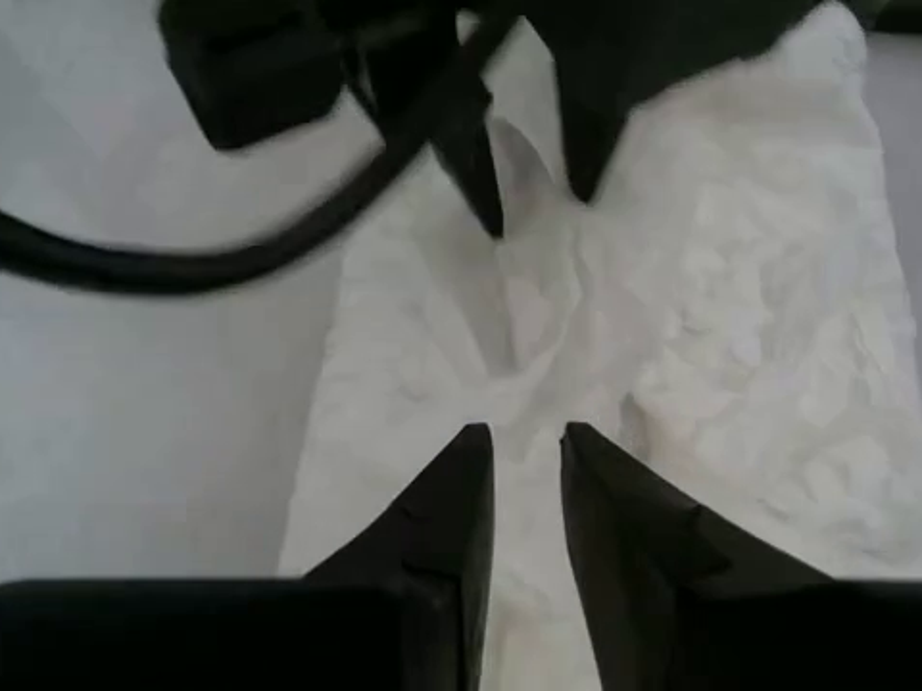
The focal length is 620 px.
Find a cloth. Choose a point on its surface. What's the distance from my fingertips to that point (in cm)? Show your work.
Where the fingertips would meet: pixel (524, 454), depth ≈ 10.9 cm
Cloth: pixel (752, 309), depth ≈ 24.3 cm
Forward = object depth - fingertip depth = 24.3 - 10.9 = 13.4 cm
Right of the fingertips ≈ 10.2 cm
Down from the fingertips ≈ -3.3 cm
Distance = sqrt(forward^2 + right^2 + down^2) = sqrt(13.4^2 + 10.2^2 + (-3.3)^2) = 17.2 cm
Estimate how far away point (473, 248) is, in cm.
24.9
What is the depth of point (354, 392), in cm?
23.2
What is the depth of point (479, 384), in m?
0.23
